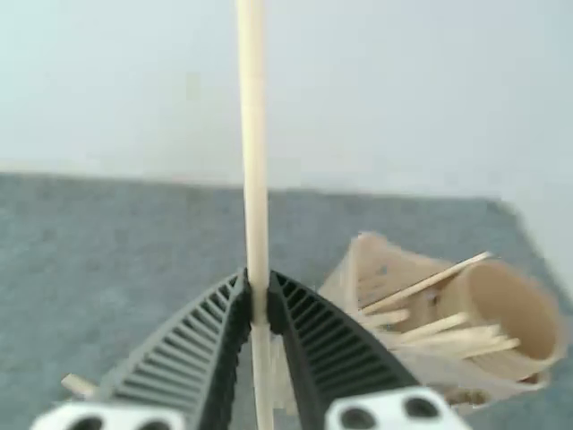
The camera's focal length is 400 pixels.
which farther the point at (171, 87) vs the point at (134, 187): point at (134, 187)
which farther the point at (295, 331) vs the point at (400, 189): point at (400, 189)
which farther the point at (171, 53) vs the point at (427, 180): point at (427, 180)
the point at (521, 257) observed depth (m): 0.624
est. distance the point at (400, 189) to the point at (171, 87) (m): 0.373
